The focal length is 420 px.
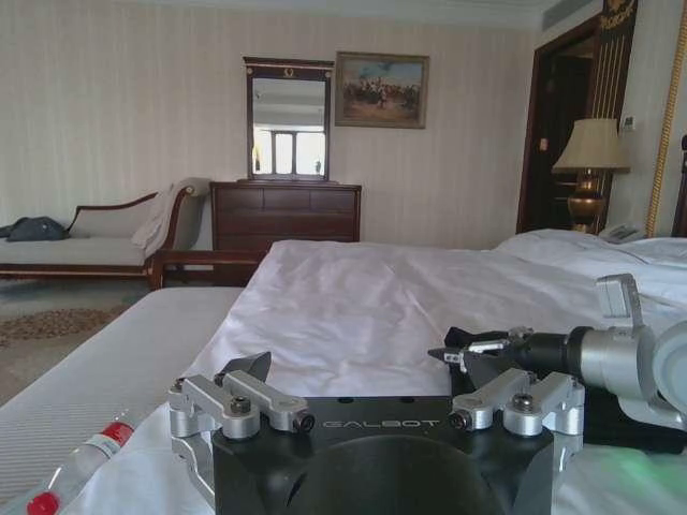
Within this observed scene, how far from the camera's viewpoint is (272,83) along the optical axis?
11.530ft

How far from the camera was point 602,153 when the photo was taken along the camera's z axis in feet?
8.12

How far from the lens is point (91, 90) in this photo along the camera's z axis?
3.43 m

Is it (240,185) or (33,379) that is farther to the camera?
(240,185)

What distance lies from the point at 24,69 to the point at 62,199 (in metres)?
1.04

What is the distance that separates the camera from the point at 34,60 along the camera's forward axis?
3.35 meters

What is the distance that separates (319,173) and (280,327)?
304.8 centimetres

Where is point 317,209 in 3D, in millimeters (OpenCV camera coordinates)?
(-224, -417, 3325)

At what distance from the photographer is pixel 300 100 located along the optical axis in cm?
356.6

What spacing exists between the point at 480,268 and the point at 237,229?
2.30m

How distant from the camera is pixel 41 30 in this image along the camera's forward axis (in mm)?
3316

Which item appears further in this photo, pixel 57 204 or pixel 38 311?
pixel 57 204

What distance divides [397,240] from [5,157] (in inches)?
132.92

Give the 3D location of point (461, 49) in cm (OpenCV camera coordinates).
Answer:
(100.2, -185.6, 366.5)

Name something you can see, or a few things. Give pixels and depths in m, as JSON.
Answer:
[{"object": "bed", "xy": [354, 300], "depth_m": 0.987}]

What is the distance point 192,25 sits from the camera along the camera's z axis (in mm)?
3417

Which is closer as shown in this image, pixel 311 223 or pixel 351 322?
pixel 351 322

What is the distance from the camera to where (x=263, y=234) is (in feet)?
10.88
